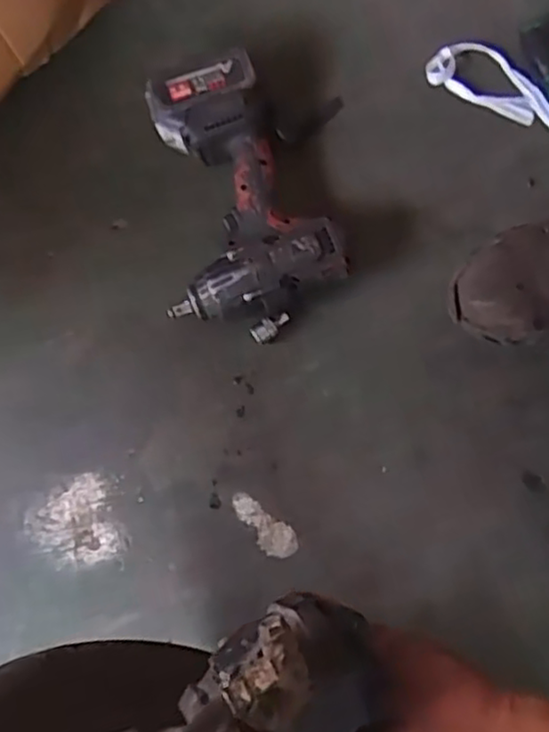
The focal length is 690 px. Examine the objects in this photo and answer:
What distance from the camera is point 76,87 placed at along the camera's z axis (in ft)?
2.389

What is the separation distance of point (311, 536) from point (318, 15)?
0.577 metres

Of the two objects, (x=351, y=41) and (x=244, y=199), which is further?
(x=351, y=41)

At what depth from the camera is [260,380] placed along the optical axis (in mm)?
681

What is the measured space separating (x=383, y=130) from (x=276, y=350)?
26.4 centimetres

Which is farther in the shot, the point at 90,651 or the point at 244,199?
the point at 244,199

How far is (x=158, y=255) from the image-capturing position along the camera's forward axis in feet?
2.338

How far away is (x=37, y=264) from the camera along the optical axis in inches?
28.51

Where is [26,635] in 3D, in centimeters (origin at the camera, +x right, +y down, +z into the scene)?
(-22.3, 24.2, 65.3)

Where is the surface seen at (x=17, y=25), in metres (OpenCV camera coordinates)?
(-0.247, -0.327, 0.658)

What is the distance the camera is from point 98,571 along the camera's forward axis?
0.665m

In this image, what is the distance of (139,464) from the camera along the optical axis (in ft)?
2.228

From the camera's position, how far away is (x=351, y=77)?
74.3 cm

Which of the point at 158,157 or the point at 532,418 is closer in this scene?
the point at 532,418

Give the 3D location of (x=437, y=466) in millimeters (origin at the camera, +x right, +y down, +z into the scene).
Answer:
(154, 94, 655)

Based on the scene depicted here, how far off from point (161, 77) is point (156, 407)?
1.081 ft

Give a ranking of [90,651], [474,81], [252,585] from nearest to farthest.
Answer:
[90,651]
[252,585]
[474,81]

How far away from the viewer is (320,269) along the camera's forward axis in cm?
64.3

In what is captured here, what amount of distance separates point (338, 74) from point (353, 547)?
494 mm

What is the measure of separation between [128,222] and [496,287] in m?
0.380

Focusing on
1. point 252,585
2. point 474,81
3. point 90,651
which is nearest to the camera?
point 90,651

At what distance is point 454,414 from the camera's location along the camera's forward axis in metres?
0.661

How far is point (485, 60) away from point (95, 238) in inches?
18.01
